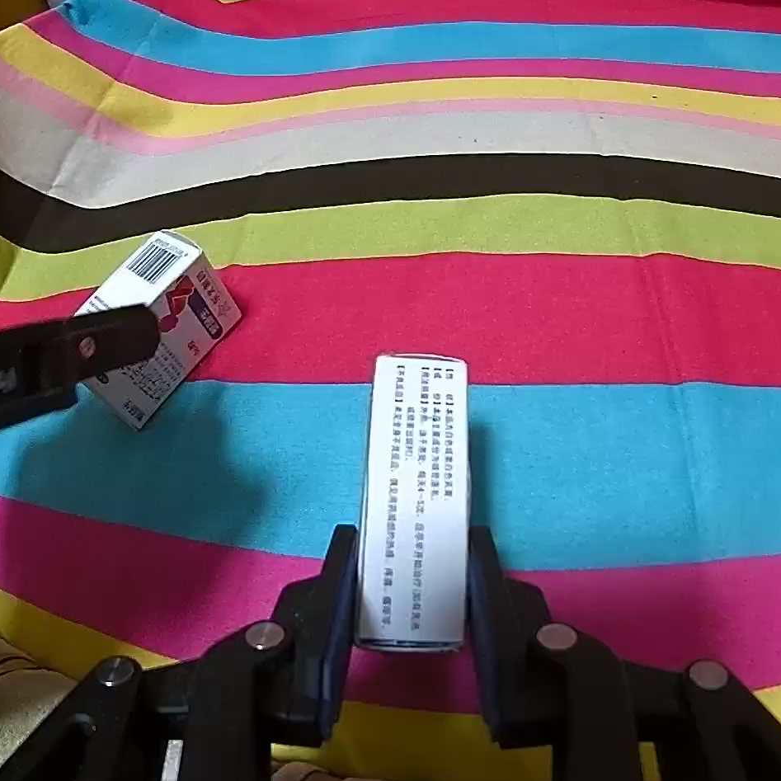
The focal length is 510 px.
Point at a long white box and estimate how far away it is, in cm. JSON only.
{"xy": [416, 486], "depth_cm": 11.4}
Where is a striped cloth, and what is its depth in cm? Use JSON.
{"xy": [654, 322], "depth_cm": 17.7}
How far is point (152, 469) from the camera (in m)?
0.175
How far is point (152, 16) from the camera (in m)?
0.324
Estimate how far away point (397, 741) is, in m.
0.118
